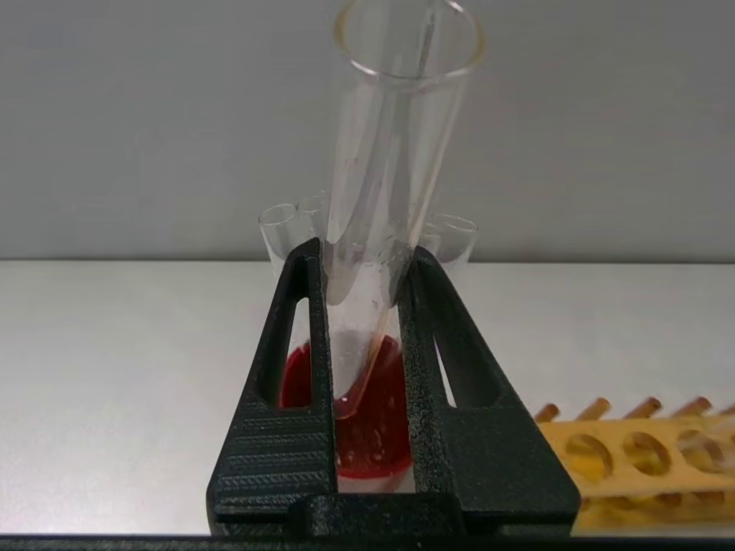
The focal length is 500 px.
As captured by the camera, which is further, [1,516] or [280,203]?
[280,203]

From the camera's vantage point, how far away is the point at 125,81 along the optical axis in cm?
28.7

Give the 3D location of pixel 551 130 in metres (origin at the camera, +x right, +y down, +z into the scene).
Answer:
(0.128, -0.102, 0.360)

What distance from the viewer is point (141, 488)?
0.28 m

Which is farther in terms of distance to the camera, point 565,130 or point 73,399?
point 565,130

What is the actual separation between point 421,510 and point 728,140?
0.43 metres

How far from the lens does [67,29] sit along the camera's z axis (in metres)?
0.26

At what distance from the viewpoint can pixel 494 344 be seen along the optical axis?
1.288 feet

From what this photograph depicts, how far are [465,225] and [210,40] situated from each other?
0.787 ft

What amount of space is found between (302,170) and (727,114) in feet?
0.98

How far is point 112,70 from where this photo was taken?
11.04 inches

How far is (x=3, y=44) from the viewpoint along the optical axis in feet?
0.85

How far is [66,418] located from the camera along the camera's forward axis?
0.30 metres

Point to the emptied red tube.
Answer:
(393,152)

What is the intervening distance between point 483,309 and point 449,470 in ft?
1.15

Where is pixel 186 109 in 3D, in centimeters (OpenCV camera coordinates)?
(-11.7, -10.7, 30.7)

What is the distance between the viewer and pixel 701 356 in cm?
41.7

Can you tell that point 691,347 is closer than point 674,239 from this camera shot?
Yes
